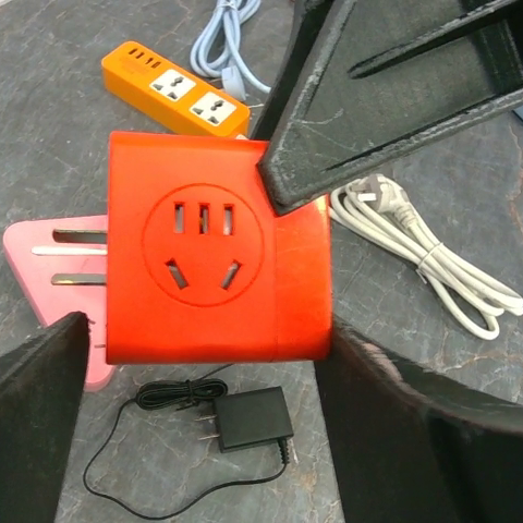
Question: Which of the pink triangular power strip at 57,300 or the orange power strip at 179,100 would come nearer the other if slid rightward in the camera's view?
Answer: the pink triangular power strip

Question: In the camera view, does sliding the pink triangular power strip at 57,300 toward the orange power strip at 179,100 mean moving it right or left?
Answer: right

